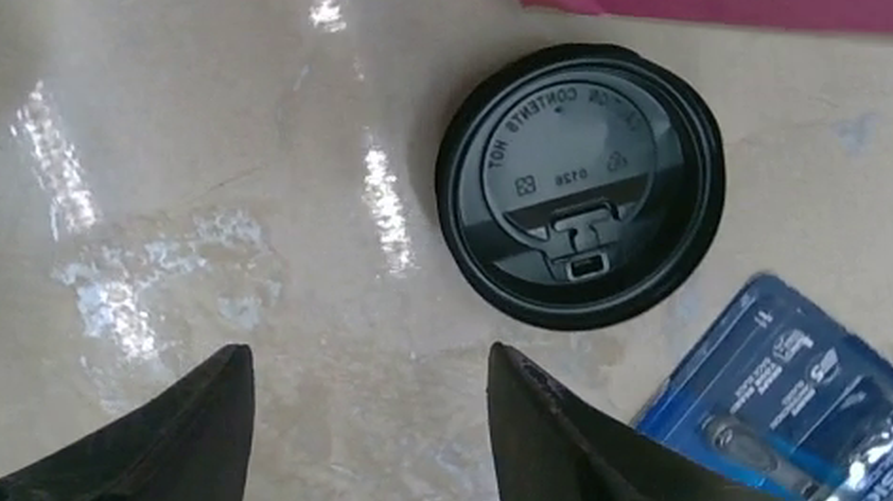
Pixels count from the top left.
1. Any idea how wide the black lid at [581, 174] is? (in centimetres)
9.4
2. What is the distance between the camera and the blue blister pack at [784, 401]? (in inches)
12.8
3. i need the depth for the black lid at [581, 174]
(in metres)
0.251
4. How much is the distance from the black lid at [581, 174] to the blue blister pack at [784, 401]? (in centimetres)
16.0
